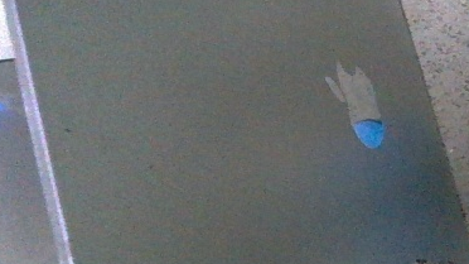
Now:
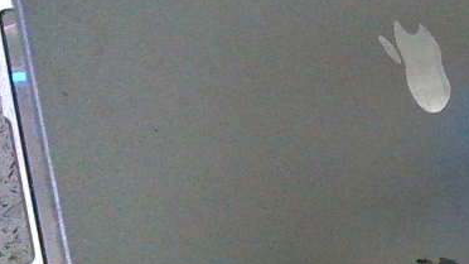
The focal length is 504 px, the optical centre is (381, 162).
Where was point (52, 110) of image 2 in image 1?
moved
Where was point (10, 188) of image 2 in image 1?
out of view
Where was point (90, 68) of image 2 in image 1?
moved
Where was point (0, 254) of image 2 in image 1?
out of view
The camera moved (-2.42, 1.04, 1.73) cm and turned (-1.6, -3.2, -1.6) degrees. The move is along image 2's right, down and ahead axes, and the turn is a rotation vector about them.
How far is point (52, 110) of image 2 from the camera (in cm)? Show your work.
In image 1: it moved, so can't triangulate
Depth ≈ 8.4 cm
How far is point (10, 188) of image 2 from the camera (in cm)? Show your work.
In image 1: out of view, so can't triangulate
Depth ≈ 18.3 cm
